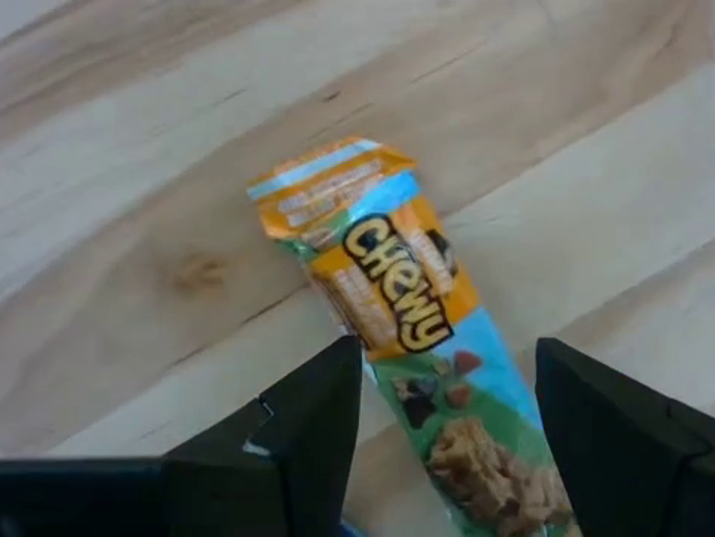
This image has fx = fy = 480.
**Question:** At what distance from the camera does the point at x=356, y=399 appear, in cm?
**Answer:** 9.8 centimeters.

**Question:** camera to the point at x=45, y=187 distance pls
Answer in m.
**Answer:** 0.125 meters.

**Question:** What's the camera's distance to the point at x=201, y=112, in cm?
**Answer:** 12.1 centimeters.

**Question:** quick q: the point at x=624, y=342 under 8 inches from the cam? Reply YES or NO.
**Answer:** YES.

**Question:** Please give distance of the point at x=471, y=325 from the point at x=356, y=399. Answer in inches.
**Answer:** 1.4 inches.

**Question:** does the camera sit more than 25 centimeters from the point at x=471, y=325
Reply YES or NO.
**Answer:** NO.

